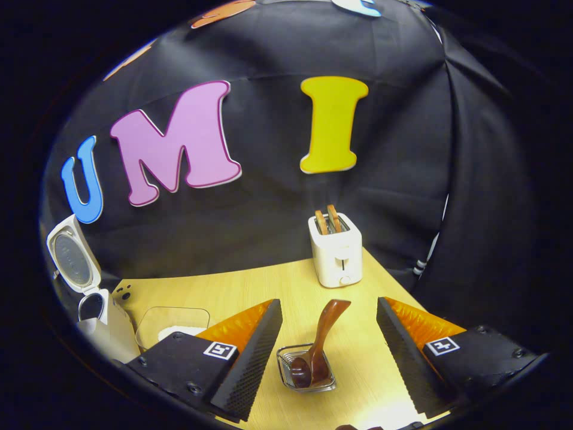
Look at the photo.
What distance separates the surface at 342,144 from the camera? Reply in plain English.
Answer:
The distance from the camera to the surface at 342,144 comes out to 45.6 centimeters.
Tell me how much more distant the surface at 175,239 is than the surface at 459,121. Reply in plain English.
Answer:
The extra depth of the surface at 175,239 over the surface at 459,121 is 22.2 centimeters.
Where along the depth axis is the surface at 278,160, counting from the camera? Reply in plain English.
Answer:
The distance between the lens and the surface at 278,160 is 46.4 centimeters.
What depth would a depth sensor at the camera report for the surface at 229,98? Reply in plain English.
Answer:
Along the camera's viewing axis, the surface at 229,98 is 35.5 centimeters out.
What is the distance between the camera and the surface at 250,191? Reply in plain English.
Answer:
The camera is separated from the surface at 250,191 by 49.7 centimeters.
